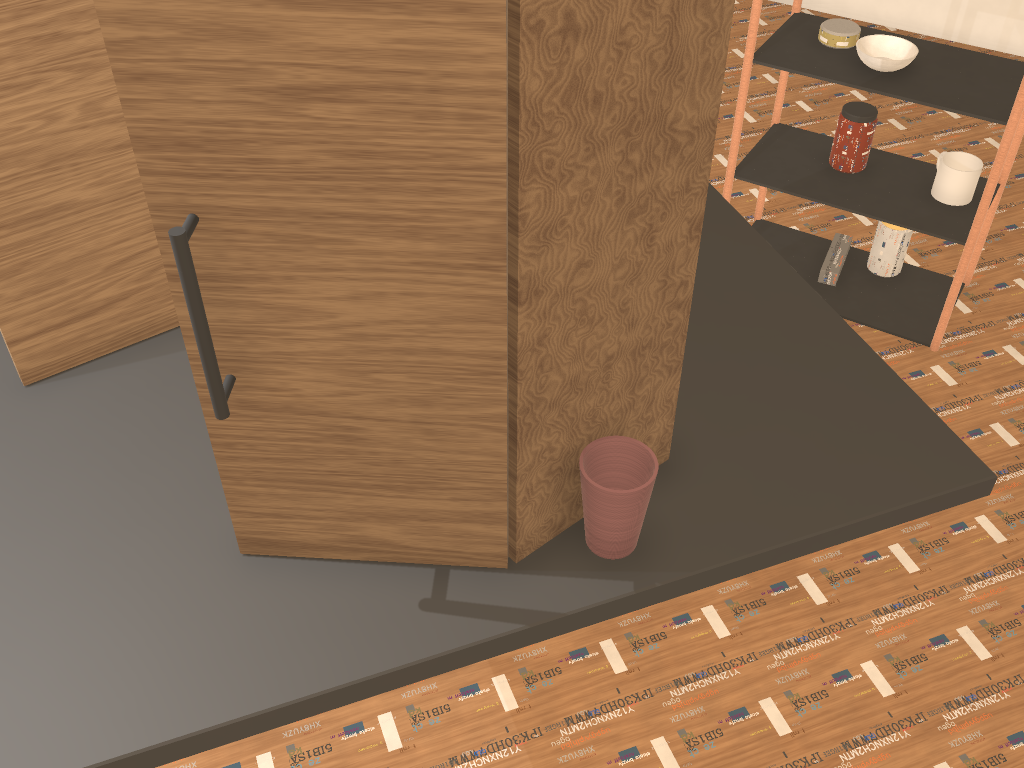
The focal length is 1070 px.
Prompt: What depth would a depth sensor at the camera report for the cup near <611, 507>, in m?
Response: 0.896

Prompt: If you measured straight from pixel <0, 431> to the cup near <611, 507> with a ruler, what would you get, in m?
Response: 0.626

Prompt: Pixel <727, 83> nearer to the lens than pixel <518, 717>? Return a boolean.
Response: false

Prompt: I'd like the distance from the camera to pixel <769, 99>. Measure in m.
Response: 3.316

